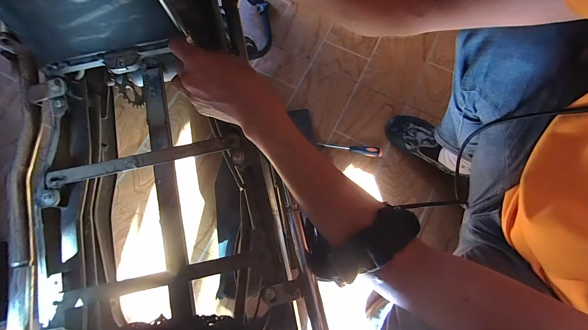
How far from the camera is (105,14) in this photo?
12.51 inches

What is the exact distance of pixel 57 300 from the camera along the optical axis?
0.337 m

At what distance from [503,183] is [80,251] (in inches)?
26.06

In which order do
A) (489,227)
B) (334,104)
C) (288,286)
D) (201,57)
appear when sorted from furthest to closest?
(334,104) > (489,227) > (288,286) > (201,57)

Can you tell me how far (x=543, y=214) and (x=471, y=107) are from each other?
6.75 inches

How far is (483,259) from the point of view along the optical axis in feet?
1.267

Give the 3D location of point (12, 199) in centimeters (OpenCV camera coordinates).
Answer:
(-38.2, 4.7, 35.6)

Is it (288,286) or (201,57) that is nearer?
(201,57)

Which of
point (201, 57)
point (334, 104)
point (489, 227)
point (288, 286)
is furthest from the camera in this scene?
point (334, 104)

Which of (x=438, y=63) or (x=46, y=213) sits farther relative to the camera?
(x=438, y=63)

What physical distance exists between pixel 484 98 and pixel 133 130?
2.660 feet

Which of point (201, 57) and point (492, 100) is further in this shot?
point (492, 100)

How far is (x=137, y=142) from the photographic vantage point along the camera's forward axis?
74.1cm

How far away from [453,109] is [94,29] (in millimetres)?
520

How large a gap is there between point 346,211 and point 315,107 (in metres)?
0.521

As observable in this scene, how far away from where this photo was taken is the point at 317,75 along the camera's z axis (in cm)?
77.9

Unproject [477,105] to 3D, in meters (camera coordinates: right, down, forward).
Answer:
(0.257, -0.084, 0.367)

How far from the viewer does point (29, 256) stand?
0.353 metres

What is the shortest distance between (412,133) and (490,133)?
28.2cm

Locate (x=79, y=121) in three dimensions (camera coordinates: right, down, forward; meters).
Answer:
(-0.330, -0.068, 0.404)

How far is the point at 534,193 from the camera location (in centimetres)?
29.1

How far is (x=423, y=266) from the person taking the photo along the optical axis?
9.46 inches

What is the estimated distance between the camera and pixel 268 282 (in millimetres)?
337
